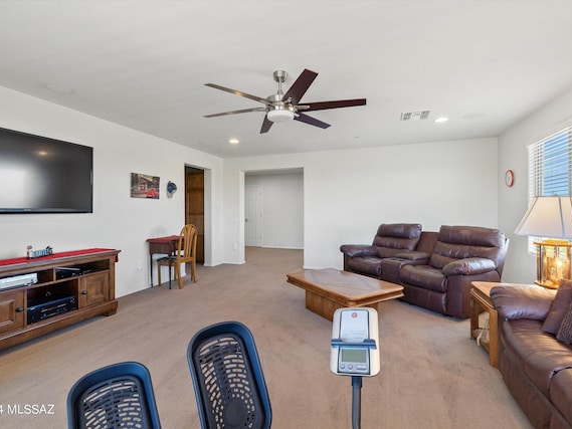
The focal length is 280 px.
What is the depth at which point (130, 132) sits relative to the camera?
417 cm

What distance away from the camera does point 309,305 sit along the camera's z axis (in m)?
3.42

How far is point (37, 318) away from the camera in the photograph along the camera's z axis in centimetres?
260

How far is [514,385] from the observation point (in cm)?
173

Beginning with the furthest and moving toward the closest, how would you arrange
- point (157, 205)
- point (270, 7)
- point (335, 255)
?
point (335, 255)
point (157, 205)
point (270, 7)

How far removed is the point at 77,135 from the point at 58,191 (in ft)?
2.53

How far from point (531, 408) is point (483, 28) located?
7.62ft

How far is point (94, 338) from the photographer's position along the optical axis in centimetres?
268

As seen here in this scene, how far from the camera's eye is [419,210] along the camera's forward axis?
5.21 metres

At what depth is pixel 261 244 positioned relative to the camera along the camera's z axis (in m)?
9.10

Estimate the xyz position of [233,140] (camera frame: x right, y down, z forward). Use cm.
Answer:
(-89, -127, 486)

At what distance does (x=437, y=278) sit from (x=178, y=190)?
4303mm

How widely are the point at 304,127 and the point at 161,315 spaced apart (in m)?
3.07

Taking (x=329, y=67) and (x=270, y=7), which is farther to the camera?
(x=329, y=67)

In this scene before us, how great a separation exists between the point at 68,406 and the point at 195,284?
404 centimetres

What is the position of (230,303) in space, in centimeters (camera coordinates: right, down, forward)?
(-71, 115, 364)

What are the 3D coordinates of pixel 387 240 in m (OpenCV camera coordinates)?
(1.68, 0.43, 4.66)

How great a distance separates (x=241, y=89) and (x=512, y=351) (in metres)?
2.97

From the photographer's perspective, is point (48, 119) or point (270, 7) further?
point (48, 119)

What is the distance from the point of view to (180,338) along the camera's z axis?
2682mm

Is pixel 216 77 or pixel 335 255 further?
pixel 335 255

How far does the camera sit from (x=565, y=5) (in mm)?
1664

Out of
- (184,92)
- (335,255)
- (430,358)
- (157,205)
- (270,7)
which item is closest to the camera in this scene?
(270,7)
